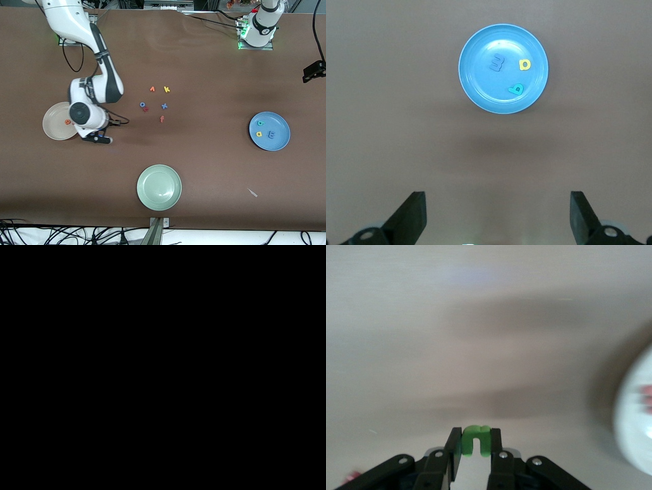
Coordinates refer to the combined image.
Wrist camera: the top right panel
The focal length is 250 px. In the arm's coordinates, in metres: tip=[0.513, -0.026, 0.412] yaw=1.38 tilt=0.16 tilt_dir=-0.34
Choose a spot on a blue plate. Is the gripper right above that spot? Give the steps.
Blue plate: pixel (481, 85)
Where the gripper would land: (513, 86)
Error right in the image ≈ -0.074 m
Error up in the image ≈ 0.005 m
Image right, in the arm's axes = (cos(yaw), sin(yaw)) = (cos(1.38), sin(1.38)) = (0.190, 0.982)
Image up, in the arm's axes = (-sin(yaw), cos(yaw)) = (-0.982, 0.190)
Move = error right × image right + error up × image up = -0.074 × (0.190, 0.982) + 0.005 × (-0.982, 0.190) = (-0.019, -0.072) m
Goal = tip + move = (0.513, -0.026) + (-0.019, -0.072) = (0.494, -0.098) m
Distance to move = √((-0.019)² + (-0.072)²) = 0.074 m
Lined up (within 0.02 m)? 0.074 ≥ 0.02, so no
